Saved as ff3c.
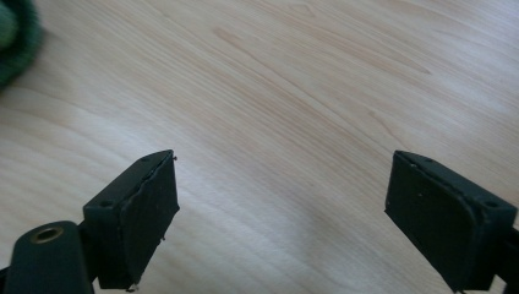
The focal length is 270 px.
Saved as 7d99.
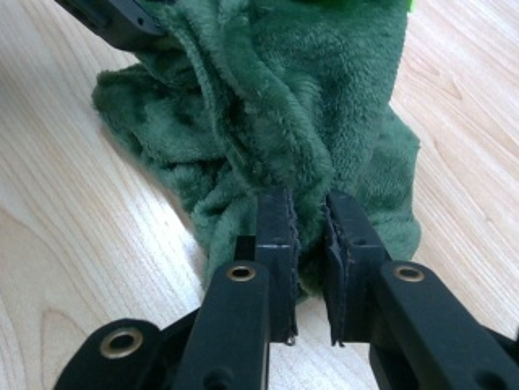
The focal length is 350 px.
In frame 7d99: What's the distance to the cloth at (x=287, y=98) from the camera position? Roughly 4.1 inches.
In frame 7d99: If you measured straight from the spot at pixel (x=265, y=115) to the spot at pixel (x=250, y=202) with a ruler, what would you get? Roughly 1.3 inches.
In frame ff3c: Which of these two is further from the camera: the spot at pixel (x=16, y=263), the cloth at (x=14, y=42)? The cloth at (x=14, y=42).
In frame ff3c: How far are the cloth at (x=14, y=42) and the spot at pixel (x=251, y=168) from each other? Roughly 6.1 inches.
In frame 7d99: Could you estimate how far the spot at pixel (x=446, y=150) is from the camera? Roughly 8.7 inches.
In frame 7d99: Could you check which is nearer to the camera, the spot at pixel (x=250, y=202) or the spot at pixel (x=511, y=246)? The spot at pixel (x=250, y=202).
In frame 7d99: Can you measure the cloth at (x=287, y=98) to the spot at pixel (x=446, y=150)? Roughly 6.4 inches.
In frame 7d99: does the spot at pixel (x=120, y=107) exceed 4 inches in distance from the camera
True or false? True.
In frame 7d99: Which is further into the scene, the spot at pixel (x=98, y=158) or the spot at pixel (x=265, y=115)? The spot at pixel (x=98, y=158).
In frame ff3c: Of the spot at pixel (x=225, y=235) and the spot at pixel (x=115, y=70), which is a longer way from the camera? The spot at pixel (x=115, y=70).
